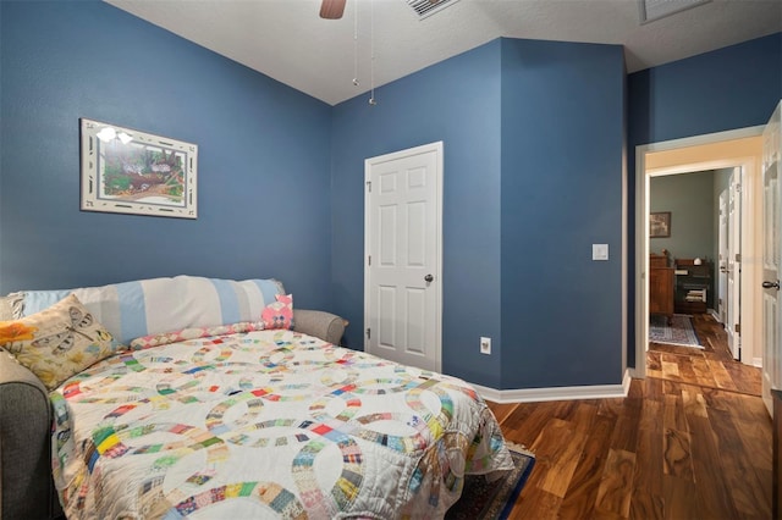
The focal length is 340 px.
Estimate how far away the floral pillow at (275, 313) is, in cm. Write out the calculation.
Endpoints: (277, 294), (277, 328)
True span ≈ 25.7 cm
Span in the image = 328 - 294 = 34 px
Distance = focal length * true span / span in the image = 340 * 25.7 / 34 = 257.0 cm
